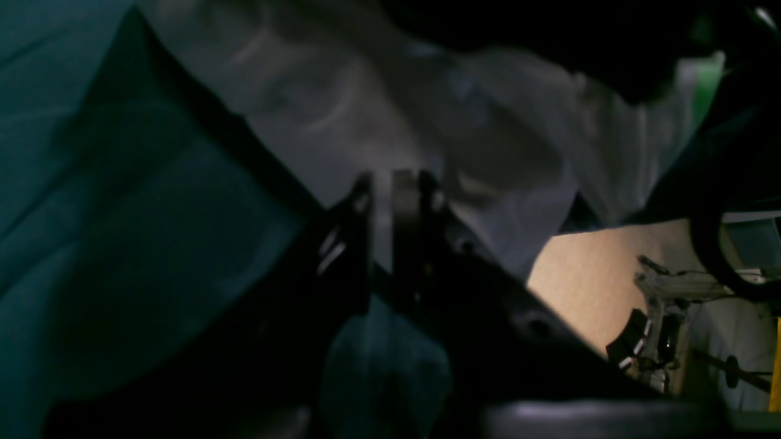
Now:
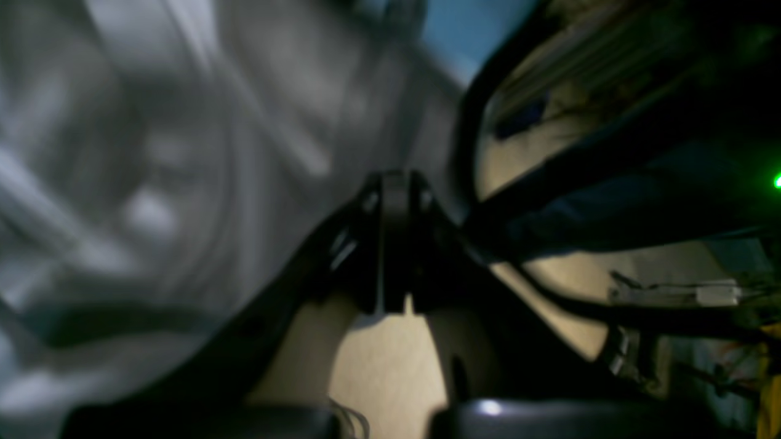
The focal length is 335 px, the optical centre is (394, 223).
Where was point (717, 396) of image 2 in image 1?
[728, 384]
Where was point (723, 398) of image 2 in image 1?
[734, 387]
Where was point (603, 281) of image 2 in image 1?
[631, 266]
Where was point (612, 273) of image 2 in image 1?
[640, 258]
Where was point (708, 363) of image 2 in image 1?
[722, 352]
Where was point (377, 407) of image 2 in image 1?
hidden
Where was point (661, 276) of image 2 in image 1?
[687, 265]
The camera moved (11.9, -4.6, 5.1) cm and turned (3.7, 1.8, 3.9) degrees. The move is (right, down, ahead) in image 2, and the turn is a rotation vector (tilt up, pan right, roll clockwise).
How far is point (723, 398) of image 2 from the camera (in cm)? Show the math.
Same point in image 1: (734, 387)
Lens distortion: too large to triangulate
Estimated depth ~ 161.0 cm
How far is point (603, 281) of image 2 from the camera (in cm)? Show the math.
Same point in image 1: (631, 266)
Lens distortion: small
Corrected for the turn = (631, 266) rotated by (-3.7, -1.8, -3.9) degrees = (621, 271)
Parallax in x = 621 - 603 = 18 px
Pixels from centre = 621 - 394 = 227 px
Depth = (focal length * move right - pixels from centre * move ahead) / parallax = (335 * 11.9 - 227 * 5.1) / 18 = (3986.5 - 1157.7) / 18 = 2828.8 / 18 = 157.2 cm
